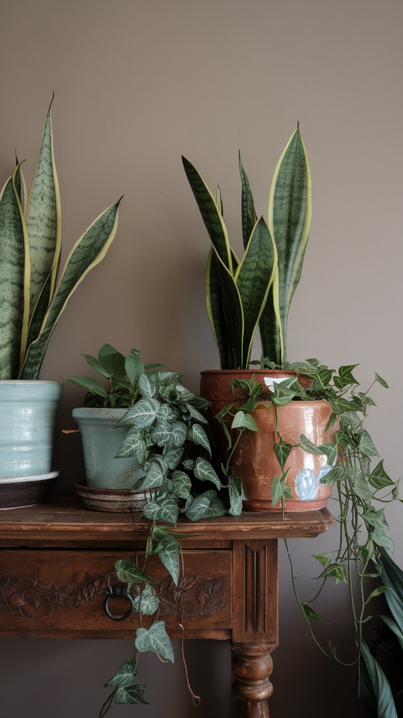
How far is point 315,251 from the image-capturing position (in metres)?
1.00

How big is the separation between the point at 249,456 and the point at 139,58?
88cm

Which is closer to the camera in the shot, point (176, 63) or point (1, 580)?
point (1, 580)

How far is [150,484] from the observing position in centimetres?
64

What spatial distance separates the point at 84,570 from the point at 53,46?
3.44ft

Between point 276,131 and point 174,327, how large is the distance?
1.55 ft

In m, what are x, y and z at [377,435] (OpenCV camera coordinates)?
(0.36, 0.16, 0.97)

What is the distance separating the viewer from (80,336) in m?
1.00

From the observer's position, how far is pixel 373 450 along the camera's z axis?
71 centimetres

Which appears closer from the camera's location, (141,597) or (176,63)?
(141,597)

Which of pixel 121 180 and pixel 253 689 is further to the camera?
pixel 121 180

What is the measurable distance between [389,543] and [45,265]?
0.73 metres

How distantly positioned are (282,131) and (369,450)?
69cm

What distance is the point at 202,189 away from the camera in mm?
798

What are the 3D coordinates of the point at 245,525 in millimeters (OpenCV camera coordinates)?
(59, 225, 641)

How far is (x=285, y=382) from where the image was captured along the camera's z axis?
2.21 feet

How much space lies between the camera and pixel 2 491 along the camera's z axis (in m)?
0.73

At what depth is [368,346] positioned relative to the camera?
977mm

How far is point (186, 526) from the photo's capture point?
2.12ft

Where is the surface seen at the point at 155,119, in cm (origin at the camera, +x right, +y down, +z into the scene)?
(-10, -51, 101)

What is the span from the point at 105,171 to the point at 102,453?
0.62 meters
